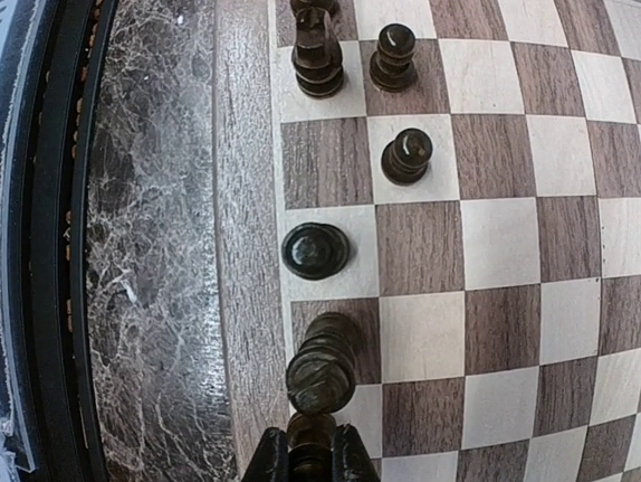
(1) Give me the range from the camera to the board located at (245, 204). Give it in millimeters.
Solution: Approximately 129 millimetres.
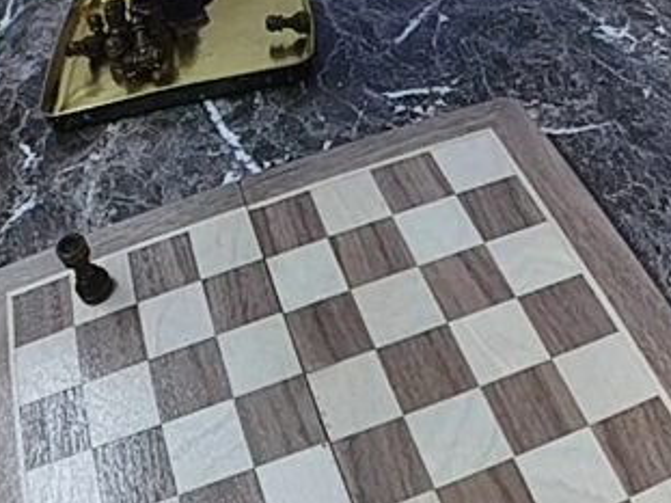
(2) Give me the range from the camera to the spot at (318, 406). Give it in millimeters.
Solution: Approximately 268 millimetres.
